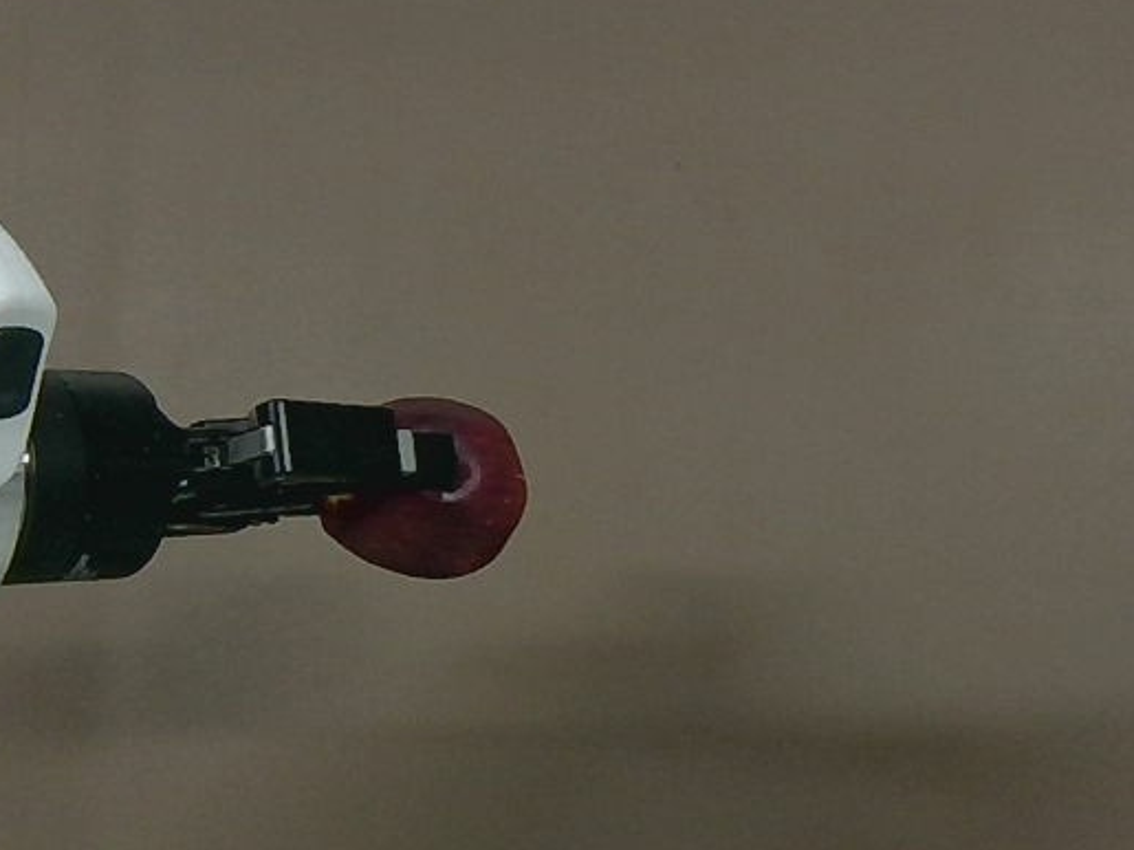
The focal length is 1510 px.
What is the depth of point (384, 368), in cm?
88.8
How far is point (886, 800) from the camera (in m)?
0.856
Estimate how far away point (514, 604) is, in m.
0.865
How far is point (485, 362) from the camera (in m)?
0.886
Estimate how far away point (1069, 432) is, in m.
0.887
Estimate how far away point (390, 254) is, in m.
0.893
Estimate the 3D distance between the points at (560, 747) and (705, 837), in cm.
9.6
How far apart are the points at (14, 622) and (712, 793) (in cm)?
40.7
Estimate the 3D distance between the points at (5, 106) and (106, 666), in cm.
33.8
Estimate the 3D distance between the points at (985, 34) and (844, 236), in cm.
15.8
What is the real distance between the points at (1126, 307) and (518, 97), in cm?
38.5
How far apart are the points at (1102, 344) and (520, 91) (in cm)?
38.0
